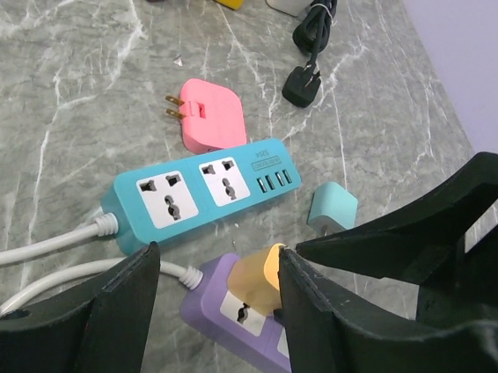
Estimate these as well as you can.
which one's farther from the fingertips, the black plug located at (300, 88) or the purple power strip located at (263, 349)?
=> the black plug
Please say whether the purple power strip located at (263, 349) appears left or right of the teal power strip located at (159, 201) in the photo.
=> right
what move in the camera's directions, left/right, up/down and forward/back, gets the pink adapter located at (210, 109) to where the purple power strip located at (263, 349) is? No need to be exact.
=> right: 4 centimeters, down: 18 centimeters, back: 7 centimeters
